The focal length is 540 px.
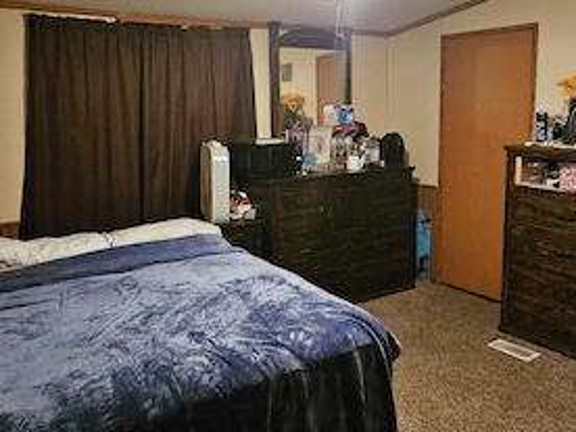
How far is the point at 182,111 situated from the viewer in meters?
3.70

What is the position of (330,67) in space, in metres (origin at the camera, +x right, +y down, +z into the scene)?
(0.36, -1.30, 4.50)

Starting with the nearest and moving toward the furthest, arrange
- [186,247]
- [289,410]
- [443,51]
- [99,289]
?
[289,410] → [99,289] → [186,247] → [443,51]

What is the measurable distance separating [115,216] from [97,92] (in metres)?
0.81

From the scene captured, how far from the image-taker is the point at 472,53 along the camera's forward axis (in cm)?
403

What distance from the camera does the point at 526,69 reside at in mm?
3698

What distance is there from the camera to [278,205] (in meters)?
3.71

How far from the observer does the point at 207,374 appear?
5.70 feet

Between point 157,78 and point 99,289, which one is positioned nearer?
point 99,289

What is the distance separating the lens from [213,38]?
3.74 metres

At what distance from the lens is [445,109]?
14.2ft

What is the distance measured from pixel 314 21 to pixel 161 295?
2681 mm

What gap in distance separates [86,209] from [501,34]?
3.16m

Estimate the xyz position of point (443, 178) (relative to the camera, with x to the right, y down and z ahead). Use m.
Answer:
(1.29, -0.34, 4.45)

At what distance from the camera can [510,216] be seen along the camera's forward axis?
346cm

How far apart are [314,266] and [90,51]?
210 cm

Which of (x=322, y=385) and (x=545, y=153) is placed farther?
(x=545, y=153)

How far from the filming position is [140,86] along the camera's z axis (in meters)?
3.52

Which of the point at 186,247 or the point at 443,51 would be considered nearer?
the point at 186,247

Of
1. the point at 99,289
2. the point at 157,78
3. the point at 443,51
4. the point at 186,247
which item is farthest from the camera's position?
the point at 443,51

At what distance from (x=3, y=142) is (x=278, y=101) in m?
1.94

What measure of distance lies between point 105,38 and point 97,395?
8.12ft

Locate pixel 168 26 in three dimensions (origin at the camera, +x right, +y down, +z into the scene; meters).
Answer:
(-0.82, -1.31, 3.54)
